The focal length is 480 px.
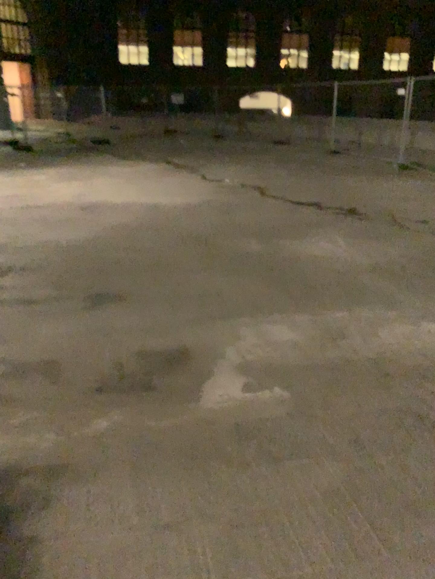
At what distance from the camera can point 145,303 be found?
11.6 feet

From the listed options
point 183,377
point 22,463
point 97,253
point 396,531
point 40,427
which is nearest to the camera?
point 396,531

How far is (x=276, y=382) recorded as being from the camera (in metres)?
2.54

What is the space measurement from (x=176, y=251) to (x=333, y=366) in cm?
251

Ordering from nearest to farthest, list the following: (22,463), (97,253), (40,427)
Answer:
(22,463) < (40,427) < (97,253)

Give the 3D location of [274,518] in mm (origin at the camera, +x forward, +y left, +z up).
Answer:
(1674, -199, -812)

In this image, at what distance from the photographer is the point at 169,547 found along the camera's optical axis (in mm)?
1560

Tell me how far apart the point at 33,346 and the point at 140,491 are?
55.0 inches

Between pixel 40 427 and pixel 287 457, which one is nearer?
pixel 287 457

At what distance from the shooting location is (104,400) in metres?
2.35

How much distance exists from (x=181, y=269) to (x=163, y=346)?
1479 millimetres

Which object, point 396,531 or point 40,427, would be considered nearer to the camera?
point 396,531

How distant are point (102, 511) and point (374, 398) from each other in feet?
4.53

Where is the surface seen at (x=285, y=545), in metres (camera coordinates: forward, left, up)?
(1.57, -0.22, -0.85)

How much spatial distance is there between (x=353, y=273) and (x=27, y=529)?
333cm

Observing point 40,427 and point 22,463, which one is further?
point 40,427

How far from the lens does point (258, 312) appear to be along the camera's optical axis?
3.41 metres

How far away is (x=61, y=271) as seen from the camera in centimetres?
421

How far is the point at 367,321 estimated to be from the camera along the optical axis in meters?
3.28

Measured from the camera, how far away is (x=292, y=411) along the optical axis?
7.49ft

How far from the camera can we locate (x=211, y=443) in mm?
2059

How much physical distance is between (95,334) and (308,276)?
1.96 meters

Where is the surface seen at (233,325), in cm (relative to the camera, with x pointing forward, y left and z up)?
(319, -11, -28)
